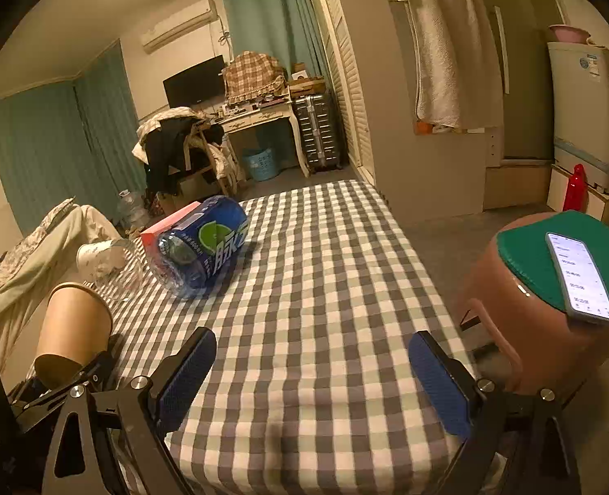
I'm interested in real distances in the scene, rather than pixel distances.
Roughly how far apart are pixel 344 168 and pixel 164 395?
2.224 metres

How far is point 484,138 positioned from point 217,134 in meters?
1.708

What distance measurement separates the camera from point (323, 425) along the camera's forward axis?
0.106 meters

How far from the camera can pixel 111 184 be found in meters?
2.686

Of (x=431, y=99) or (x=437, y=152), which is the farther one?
(x=437, y=152)

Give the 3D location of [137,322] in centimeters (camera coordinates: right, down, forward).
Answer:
(-17.5, 7.6, 21.3)

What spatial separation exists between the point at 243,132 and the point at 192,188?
75.0 cm

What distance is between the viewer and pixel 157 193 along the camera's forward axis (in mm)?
1674

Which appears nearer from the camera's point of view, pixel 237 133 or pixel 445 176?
pixel 445 176

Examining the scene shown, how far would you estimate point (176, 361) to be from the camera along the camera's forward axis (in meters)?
0.076

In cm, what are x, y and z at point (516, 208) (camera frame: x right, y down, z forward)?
(121.2, -24.8, 106.1)

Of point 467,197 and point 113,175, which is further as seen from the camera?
point 113,175

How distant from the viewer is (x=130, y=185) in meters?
2.700

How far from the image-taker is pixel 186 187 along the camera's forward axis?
83.99 inches

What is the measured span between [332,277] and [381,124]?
36.47 inches

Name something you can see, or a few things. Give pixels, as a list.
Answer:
- phone (579,276)
- cup (75,327)

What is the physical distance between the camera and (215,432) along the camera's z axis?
11.0 cm

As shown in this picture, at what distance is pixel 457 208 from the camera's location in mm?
1095
